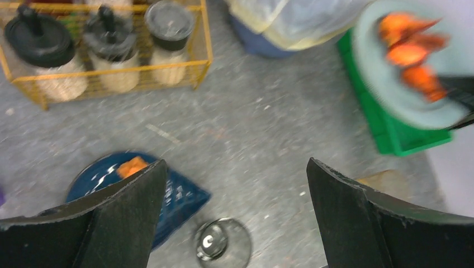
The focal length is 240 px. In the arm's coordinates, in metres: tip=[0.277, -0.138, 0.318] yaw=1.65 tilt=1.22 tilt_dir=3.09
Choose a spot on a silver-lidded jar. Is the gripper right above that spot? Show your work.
Silver-lidded jar: pixel (109, 33)
Going straight down, the gripper lands at: (181, 197)
Gap right in the picture ≈ -0.122 m
Gap up in the picture ≈ 0.187 m
Picture right, in the arm's axes = (cos(yaw), sin(yaw)) = (cos(1.65), sin(1.65)) = (-0.079, 0.997)
Picture up, in the arm's axes = (-sin(yaw), cos(yaw)) = (-0.997, -0.079)
Move = gap right × picture right + gap up × picture up = -0.122 × (-0.079, 0.997) + 0.187 × (-0.997, -0.079) = (-0.177, -0.136) m
New position = tip + move = (0.277, -0.138) + (-0.177, -0.136) = (0.100, -0.274) m
Distance to move = √((-0.177)² + (-0.136)²) = 0.223 m
Lined up (within 0.02 m)? 0.223 ≥ 0.02, so no
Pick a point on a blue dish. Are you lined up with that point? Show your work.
Blue dish: pixel (186, 197)
Going straight down, the gripper lands at: (181, 197)
Gap right in the picture ≈ 0.009 m
Gap up in the picture ≈ -0.002 m
Picture right, in the arm's axes = (cos(yaw), sin(yaw)) = (cos(1.65), sin(1.65)) = (-0.079, 0.997)
Picture up, in the arm's axes = (-sin(yaw), cos(yaw)) = (-0.997, -0.079)
Move = gap right × picture right + gap up × picture up = 0.009 × (-0.079, 0.997) + (-0.002) × (-0.997, -0.079) = (0.001, 0.009) m
New position = tip + move = (0.277, -0.138) + (0.001, 0.009) = (0.278, -0.129) m
Distance to move = √(0.001² + 0.009²) = 0.009 m
Lined up (within 0.02 m)? 0.009 < 0.02, so yes
